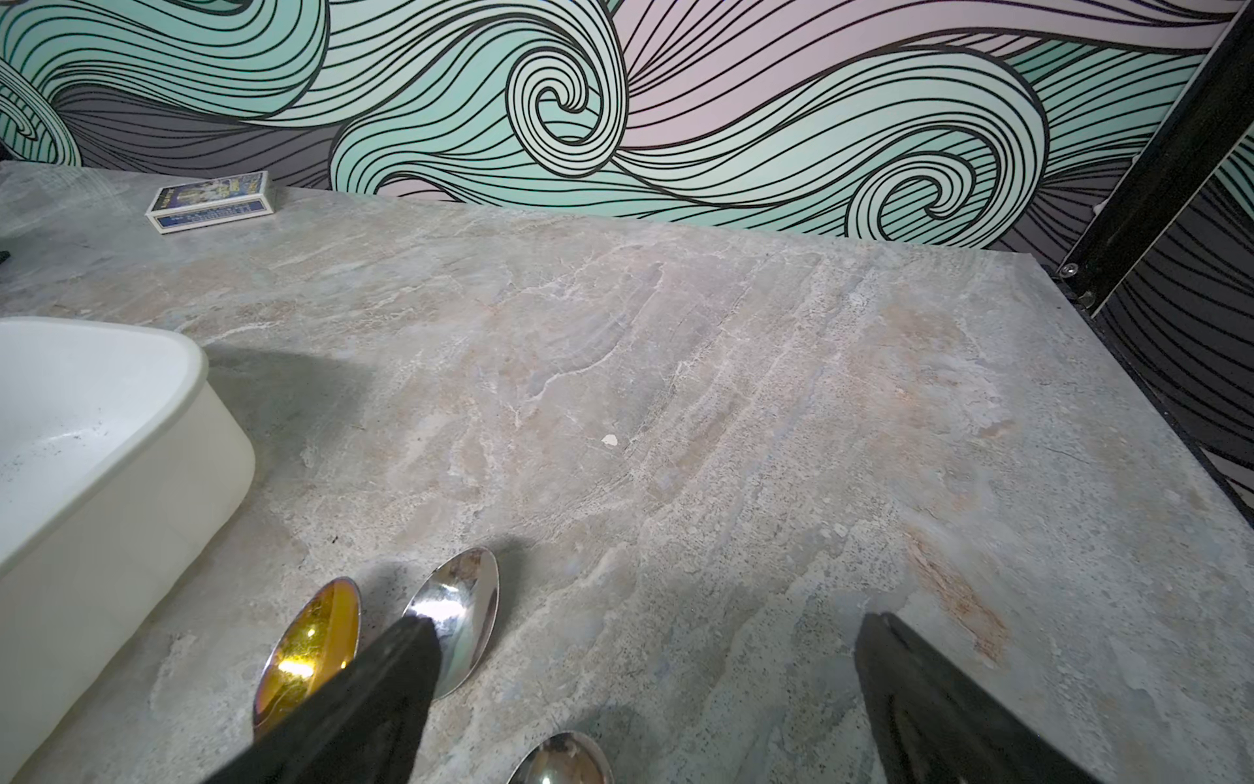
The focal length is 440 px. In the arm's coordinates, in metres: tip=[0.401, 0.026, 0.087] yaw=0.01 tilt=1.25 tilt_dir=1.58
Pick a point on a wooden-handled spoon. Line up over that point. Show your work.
Wooden-handled spoon: at (563, 757)
Where the gripper would land: (635, 722)
Offset right in the image ≈ -0.023 m
Offset up in the image ≈ -0.010 m
Image right, in the arm's axes = (cos(yaw), sin(yaw)) = (cos(0.01), sin(0.01)) = (1.000, 0.010)
Image up, in the arm's axes = (-sin(yaw), cos(yaw)) = (-0.010, 1.000)
Move = offset right × image right + offset up × image up = -0.023 × (1.000, 0.010) + (-0.010) × (-0.010, 1.000) = (-0.023, -0.010) m
New position = tip + move = (0.401, 0.026) + (-0.023, -0.010) = (0.378, 0.016) m
Length of the move = √((-0.023)² + (-0.010)²) = 0.025 m
Lined up before the move (within 0.02 m)? 0.025 ≥ 0.02, so no
